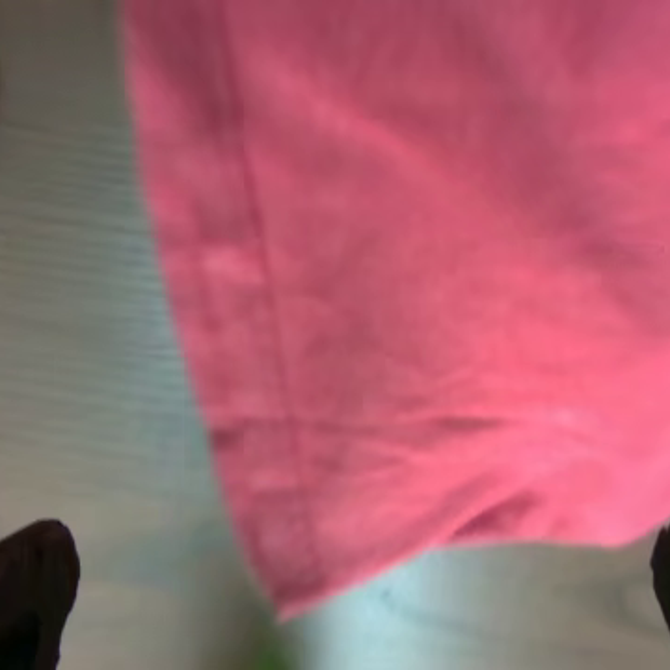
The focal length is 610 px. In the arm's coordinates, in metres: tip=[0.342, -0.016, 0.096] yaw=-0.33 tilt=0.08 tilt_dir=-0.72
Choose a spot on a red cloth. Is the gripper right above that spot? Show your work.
Red cloth: at (559, 229)
Going straight down, the gripper lands at: (341, 290)
Offset right in the image ≈ 0.066 m
Offset up in the image ≈ 0.018 m
Image right, in the arm's axes = (cos(yaw), sin(yaw)) = (cos(-0.33), sin(-0.33)) = (0.946, -0.324)
Image up, in the arm's axes = (-sin(yaw), cos(yaw)) = (0.324, 0.946)
Move = offset right * image right + offset up * image up = 0.066 * (0.946, -0.324) + 0.018 * (0.324, 0.946) = (0.068, -0.004) m
New position = tip + move = (0.342, -0.016) + (0.068, -0.004) = (0.410, -0.020) m
Distance to move = sqrt(0.068^2 + (-0.004)^2) = 0.068 m
Lined up (within 0.02 m)? 0.068 >= 0.02, so no
